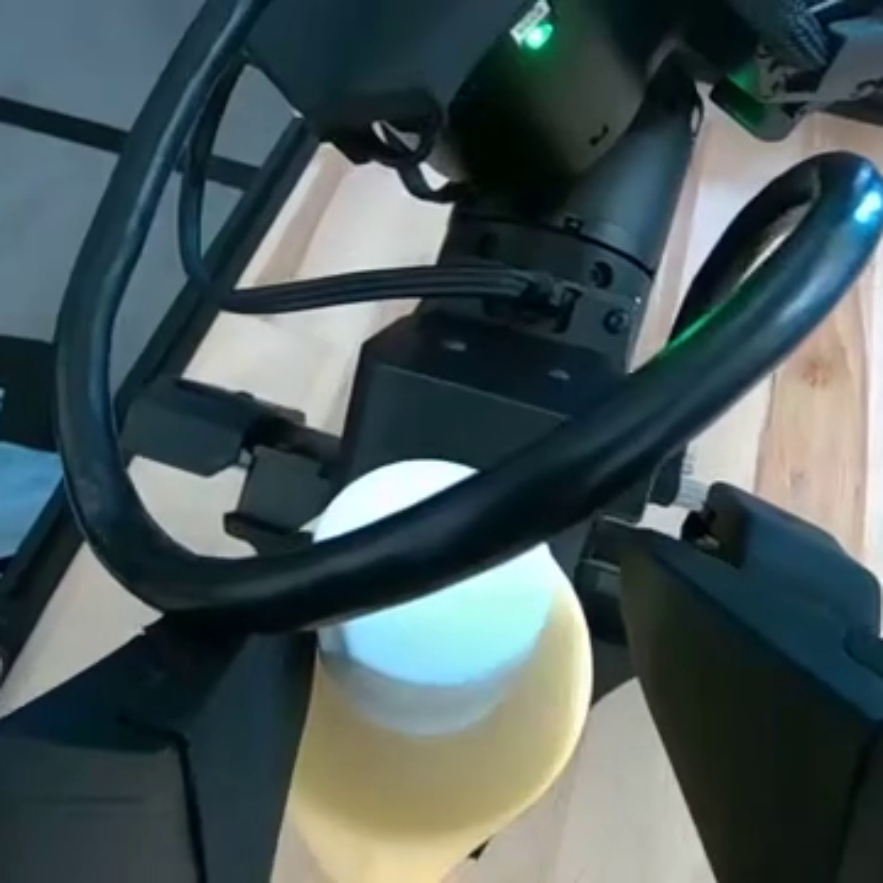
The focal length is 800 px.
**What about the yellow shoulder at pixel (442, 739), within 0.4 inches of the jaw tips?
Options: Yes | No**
No

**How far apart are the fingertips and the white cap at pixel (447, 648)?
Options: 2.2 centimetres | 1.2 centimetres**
2.2 centimetres

